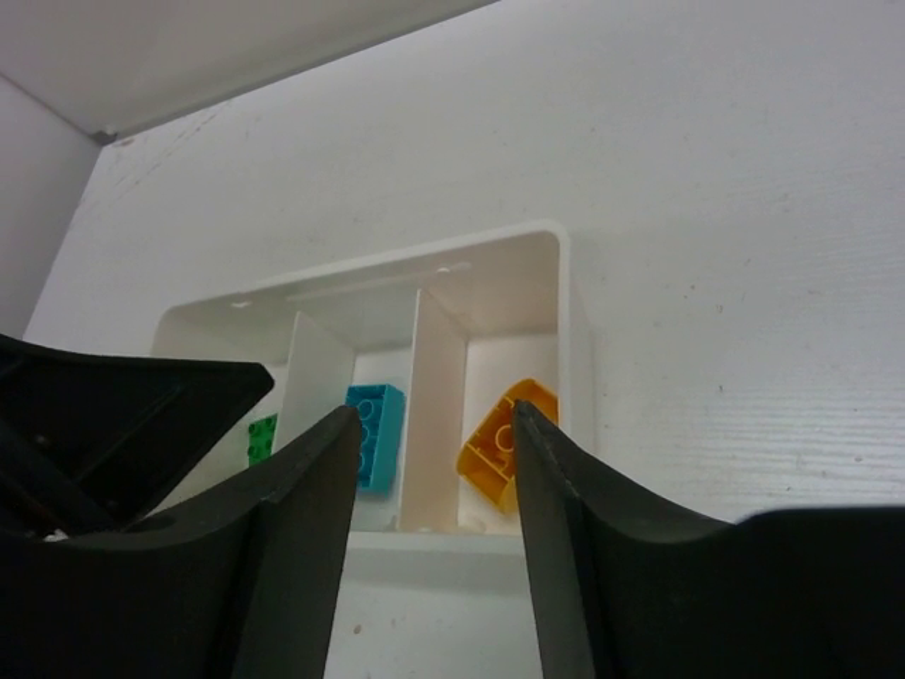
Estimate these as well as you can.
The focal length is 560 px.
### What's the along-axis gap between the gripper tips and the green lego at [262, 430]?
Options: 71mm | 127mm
127mm

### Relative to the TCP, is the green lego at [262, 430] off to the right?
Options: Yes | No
No

